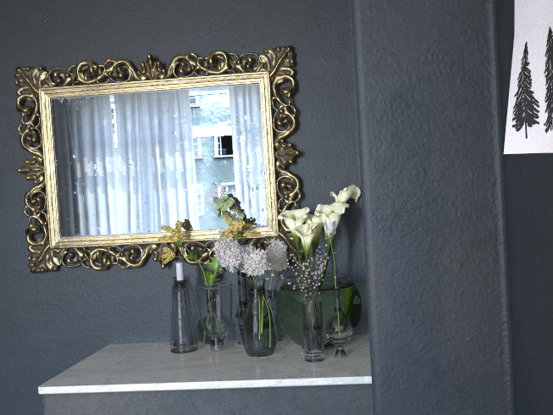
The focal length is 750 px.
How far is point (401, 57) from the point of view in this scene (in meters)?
1.60

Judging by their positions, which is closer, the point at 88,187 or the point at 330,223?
the point at 330,223

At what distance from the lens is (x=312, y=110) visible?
2.73 metres

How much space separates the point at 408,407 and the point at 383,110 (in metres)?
0.65

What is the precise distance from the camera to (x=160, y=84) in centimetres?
276

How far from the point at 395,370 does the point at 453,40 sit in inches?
28.2

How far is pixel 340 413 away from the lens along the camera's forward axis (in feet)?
7.00

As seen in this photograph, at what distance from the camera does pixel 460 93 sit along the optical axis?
1.59m

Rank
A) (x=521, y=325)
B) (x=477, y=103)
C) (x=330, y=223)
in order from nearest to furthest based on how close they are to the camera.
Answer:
(x=521, y=325) < (x=477, y=103) < (x=330, y=223)

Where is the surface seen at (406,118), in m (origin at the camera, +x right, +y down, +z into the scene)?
(0.28, -0.19, 1.60)

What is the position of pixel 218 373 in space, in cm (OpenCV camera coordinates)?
(-17, 50, 226)

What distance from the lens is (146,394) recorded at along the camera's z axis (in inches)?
86.8

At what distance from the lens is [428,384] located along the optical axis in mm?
1610

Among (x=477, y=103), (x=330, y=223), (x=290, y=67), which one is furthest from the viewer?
(x=290, y=67)

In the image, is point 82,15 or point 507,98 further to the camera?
point 82,15

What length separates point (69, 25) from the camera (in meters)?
2.83

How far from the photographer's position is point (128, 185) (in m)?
2.80

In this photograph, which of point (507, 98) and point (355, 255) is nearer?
point (507, 98)

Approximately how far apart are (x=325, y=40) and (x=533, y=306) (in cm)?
161

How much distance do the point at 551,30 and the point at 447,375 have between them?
1.03 metres

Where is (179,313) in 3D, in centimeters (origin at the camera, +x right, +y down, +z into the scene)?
(-33, 37, 260)

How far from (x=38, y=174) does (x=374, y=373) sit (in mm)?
1705

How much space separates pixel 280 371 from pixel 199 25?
1.30m
